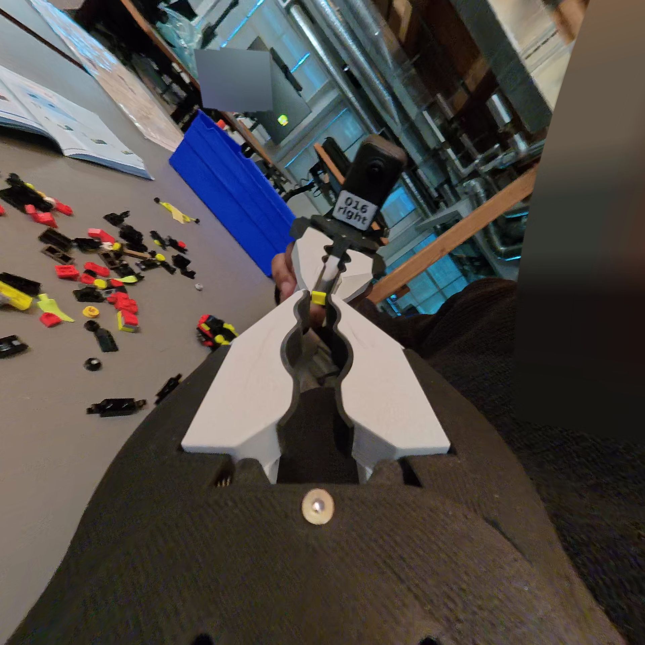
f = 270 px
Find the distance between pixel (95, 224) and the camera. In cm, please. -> Somewhere near 23.9 centimeters.
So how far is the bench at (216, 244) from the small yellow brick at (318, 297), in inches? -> That's roughly 13.7 inches.
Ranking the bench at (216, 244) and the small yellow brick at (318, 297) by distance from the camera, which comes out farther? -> I'd go with the bench.
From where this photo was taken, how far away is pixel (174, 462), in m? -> It's about 0.061 meters away.
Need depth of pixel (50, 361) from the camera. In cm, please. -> Roughly 14.8 centimeters from the viewpoint.
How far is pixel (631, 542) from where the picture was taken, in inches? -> About 5.0 inches.
